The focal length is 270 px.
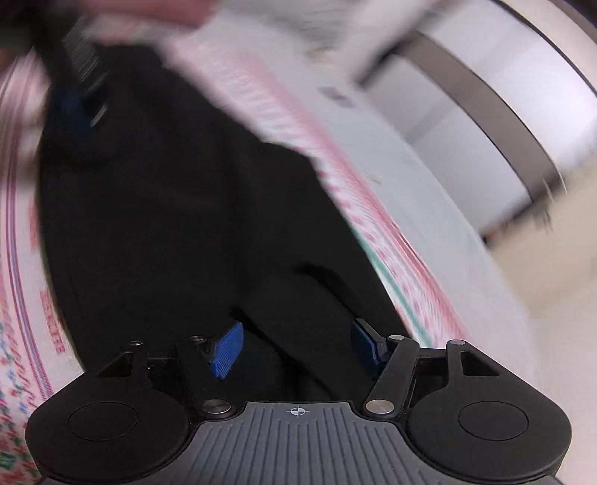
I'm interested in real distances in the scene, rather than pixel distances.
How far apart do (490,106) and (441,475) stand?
85.82 inches

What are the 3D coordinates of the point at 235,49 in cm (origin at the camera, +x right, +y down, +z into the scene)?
(-17.6, -56.1, 60.1)

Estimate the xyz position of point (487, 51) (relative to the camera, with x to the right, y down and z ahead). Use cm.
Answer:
(134.4, -146.2, 125.6)

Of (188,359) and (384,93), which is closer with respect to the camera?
(188,359)

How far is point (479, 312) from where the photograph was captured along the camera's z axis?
0.542 metres

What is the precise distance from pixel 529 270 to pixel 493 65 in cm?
167.0

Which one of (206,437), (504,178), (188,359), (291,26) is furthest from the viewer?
(504,178)

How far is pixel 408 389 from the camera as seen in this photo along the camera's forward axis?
6.4 cm

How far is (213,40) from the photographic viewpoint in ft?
1.816

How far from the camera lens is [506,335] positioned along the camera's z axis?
601 millimetres

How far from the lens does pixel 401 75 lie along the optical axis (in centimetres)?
174.7

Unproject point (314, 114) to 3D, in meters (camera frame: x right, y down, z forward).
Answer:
(0.036, -0.341, 0.619)

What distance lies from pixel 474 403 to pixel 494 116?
2.136 meters

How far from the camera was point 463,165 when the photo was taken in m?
1.647

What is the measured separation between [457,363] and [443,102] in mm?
2166

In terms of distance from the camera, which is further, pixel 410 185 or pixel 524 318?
pixel 524 318

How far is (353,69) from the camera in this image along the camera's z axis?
175.7 cm

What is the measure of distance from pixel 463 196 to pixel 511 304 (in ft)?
3.533

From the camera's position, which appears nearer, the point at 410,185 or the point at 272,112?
the point at 272,112

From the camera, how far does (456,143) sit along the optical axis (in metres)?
1.642

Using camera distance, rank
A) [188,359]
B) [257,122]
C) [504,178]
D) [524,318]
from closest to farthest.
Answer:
1. [188,359]
2. [257,122]
3. [524,318]
4. [504,178]

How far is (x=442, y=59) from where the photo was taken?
151.1 cm

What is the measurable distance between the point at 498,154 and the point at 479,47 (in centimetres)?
83.6
